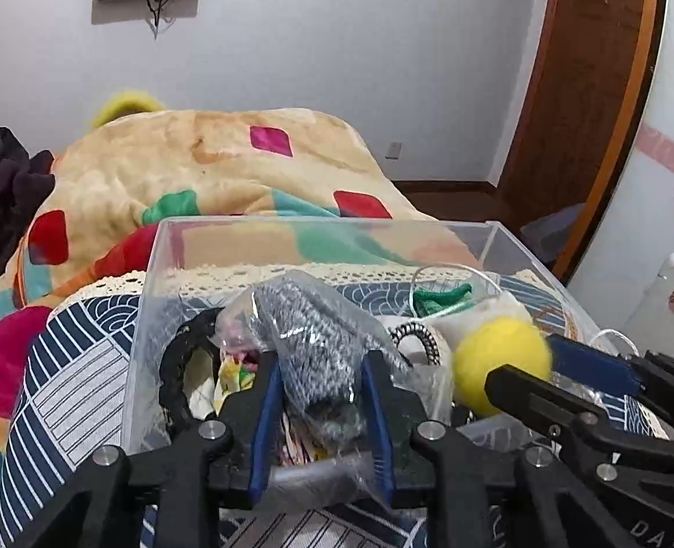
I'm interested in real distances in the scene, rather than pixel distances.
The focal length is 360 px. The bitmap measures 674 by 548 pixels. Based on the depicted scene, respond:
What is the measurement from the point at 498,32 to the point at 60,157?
2.117 metres

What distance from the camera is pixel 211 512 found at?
2.25 inches

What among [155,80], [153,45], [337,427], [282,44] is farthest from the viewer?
[282,44]

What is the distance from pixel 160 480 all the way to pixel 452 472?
64 millimetres

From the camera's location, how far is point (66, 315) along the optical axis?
21.3cm

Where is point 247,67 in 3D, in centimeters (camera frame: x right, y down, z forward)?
(-35.4, -83.2, 124.6)

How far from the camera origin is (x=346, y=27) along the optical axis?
1280 millimetres

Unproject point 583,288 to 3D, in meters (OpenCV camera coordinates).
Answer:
(0.976, 0.059, 1.172)

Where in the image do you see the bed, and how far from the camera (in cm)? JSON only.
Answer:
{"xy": [81, 380], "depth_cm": 17.2}

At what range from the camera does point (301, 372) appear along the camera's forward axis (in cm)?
11.4

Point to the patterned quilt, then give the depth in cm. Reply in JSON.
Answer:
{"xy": [209, 169], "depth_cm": 55.6}

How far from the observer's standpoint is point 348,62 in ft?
4.578

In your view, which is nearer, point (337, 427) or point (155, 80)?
point (337, 427)

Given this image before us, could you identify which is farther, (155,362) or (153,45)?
(153,45)

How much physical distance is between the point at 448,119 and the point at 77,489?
2.097 meters

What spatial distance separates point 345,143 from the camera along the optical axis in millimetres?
772

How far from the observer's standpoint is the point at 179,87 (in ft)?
3.856

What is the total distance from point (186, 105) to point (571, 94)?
1.960 metres

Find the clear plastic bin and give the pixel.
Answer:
[325, 239]

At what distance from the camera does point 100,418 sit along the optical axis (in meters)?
0.157
